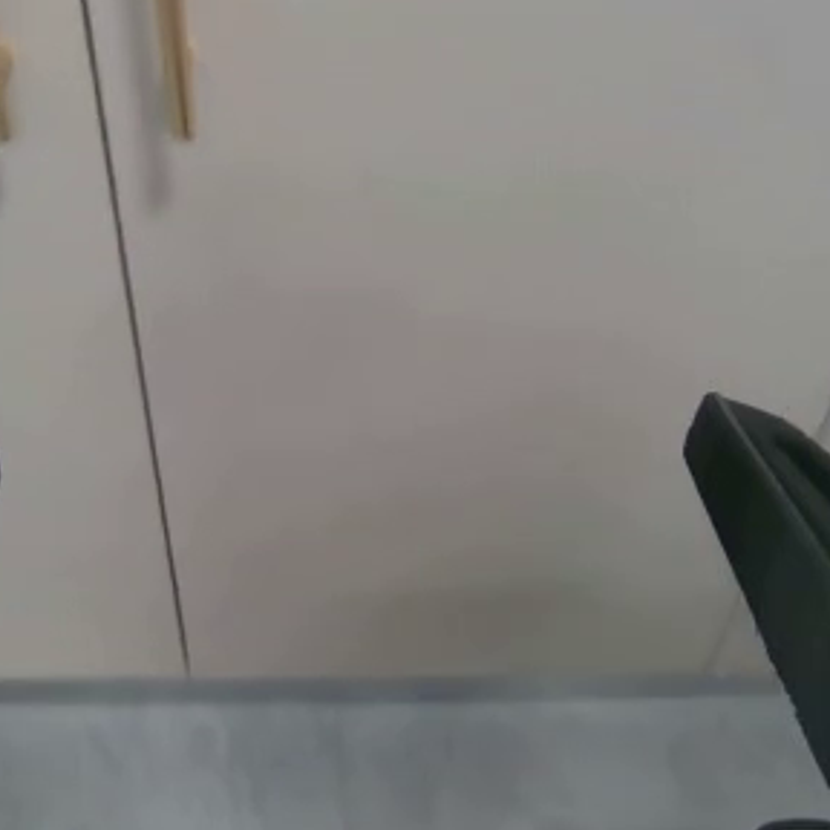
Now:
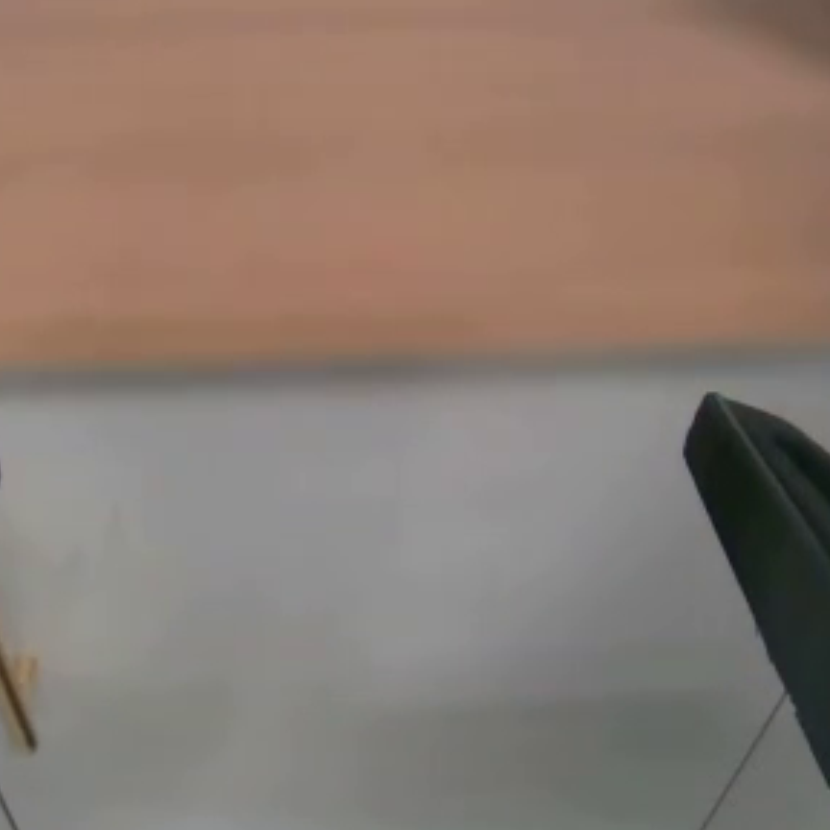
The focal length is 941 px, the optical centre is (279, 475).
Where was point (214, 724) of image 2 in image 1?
[374, 153]
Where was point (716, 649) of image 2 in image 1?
out of view
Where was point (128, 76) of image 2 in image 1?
out of view
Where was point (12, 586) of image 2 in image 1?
out of view
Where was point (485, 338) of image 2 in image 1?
out of view
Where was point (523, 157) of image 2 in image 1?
out of view
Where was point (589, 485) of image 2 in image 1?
out of view
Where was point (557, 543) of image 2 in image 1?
out of view
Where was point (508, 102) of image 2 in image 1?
out of view
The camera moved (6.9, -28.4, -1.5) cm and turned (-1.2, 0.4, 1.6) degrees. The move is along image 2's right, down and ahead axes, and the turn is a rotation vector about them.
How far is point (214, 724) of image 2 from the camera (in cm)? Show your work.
In image 1: (374, 153)
Lens distortion: small
Corrected for the turn = (374, 153) rotated by (1.2, -0.4, -1.6) degrees = (359, 129)
Shift in y = 129 - 724 = -595 px
Pixels from centre = 129 - 475 = -346 px
Depth = (focal length * move down - pixels from centre * move ahead) / shift = (941 * (-28.4) - (-346) * (-1.5)) / (-595) = (-26724.4 - 519) / (-595) = -27243.4 / (-595) = 45.8 cm
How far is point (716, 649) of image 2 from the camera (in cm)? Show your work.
In image 1: out of view, so can't triangulate
Depth: about 43.1 cm
